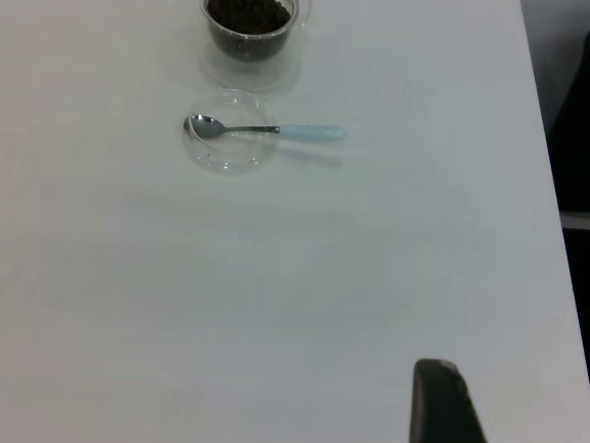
**Compute the depth difference, the point at column 280, row 357 minus the point at column 450, row 412.**
around 36.7 centimetres

**What is the distance between the point at column 264, row 17 and the point at column 450, row 412, measured point to point?**
around 51.4 centimetres

**Has the point at column 264, row 17 got more than 100 centimetres of space between it and the camera?**
no

**Estimate the camera's range to the point at column 381, row 339.**
around 48.4 centimetres

